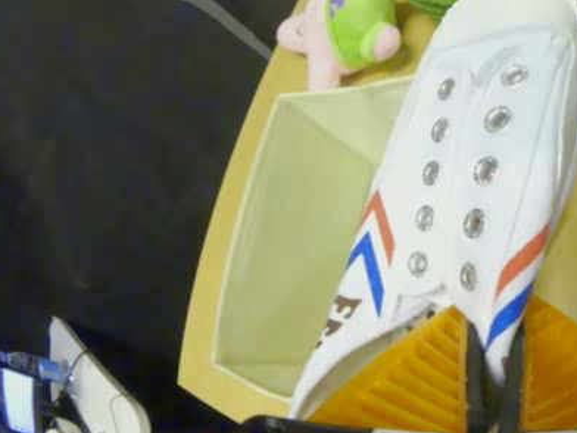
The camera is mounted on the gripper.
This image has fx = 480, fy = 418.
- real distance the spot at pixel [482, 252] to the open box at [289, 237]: 33 centimetres
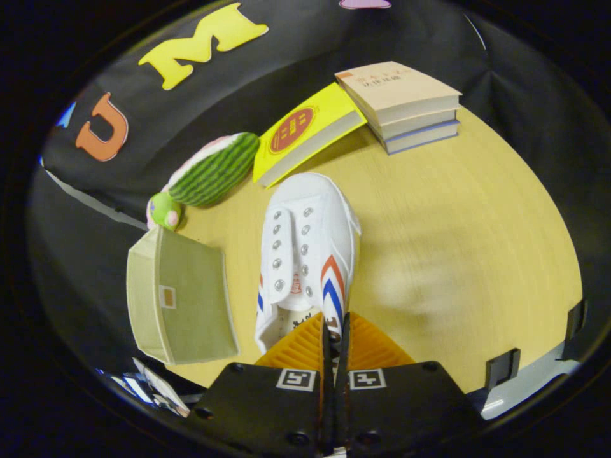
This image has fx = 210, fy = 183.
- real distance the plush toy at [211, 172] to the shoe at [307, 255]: 39 centimetres
